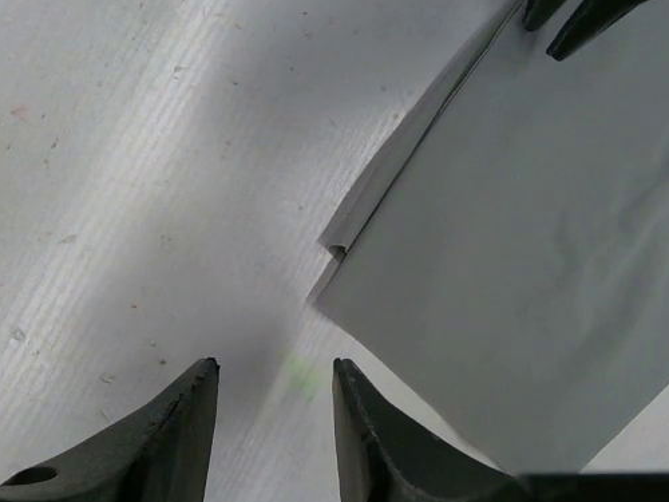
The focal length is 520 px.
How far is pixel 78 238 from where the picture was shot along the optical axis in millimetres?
161

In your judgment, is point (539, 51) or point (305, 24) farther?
point (539, 51)

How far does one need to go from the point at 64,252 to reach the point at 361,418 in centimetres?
11.4

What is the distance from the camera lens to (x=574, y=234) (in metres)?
0.208

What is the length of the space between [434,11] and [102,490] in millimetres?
180

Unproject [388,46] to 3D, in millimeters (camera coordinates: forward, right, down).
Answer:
(183, 18, -70)

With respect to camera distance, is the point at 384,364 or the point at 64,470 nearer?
the point at 64,470

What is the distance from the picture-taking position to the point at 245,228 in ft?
0.573

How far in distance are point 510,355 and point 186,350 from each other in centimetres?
12.3

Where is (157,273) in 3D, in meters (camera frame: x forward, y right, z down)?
(0.168, -0.058, 0.007)

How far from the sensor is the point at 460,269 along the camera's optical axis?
19.6cm

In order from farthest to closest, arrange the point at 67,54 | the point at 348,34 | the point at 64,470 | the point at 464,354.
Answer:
the point at 464,354, the point at 348,34, the point at 67,54, the point at 64,470

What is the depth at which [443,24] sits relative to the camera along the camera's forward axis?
18.8cm

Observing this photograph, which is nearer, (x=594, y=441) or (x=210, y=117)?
(x=210, y=117)

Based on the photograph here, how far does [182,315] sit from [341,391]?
0.075 meters

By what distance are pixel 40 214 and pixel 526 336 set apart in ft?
0.587

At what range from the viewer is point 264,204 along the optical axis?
17.6 centimetres

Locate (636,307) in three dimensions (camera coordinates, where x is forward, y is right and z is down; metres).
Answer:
(0.219, 0.124, 0.023)

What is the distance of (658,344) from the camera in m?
0.224

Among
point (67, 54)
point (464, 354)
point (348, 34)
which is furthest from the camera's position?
point (464, 354)

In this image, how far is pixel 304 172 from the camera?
0.179 metres

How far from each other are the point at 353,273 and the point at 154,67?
0.094m

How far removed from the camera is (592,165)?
0.207 meters
